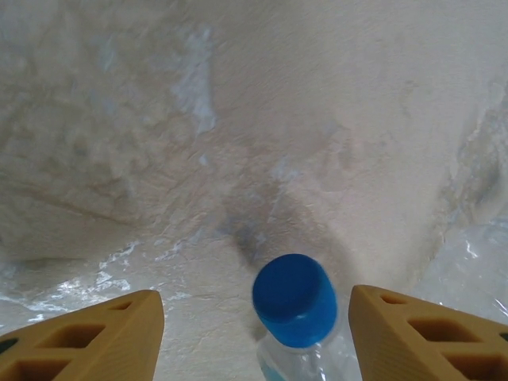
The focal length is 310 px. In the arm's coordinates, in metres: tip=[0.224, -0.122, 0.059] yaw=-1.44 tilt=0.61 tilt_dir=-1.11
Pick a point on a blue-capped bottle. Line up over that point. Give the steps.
Blue-capped bottle: pixel (294, 294)
Spot straight below the gripper: (198, 249)
Offset right in the picture ≈ 0.019 m
Offset up in the picture ≈ -0.007 m
Picture right, in the arm's axes = (cos(yaw), sin(yaw)) = (cos(-1.44), sin(-1.44)) = (0.130, -0.991)
Picture up, in the arm's axes = (-sin(yaw), cos(yaw)) = (0.991, 0.130)
Move = offset right * picture right + offset up * picture up = 0.019 * (0.130, -0.991) + (-0.007) * (0.991, 0.130) = (-0.004, -0.020) m
Target = tip + move = (0.224, -0.122) + (-0.004, -0.020) = (0.220, -0.142) m
Distance to move = sqrt((-0.004)^2 + (-0.020)^2) = 0.02040 m
Already lined up (within 0.02 m)? 0.02040 >= 0.02, so no
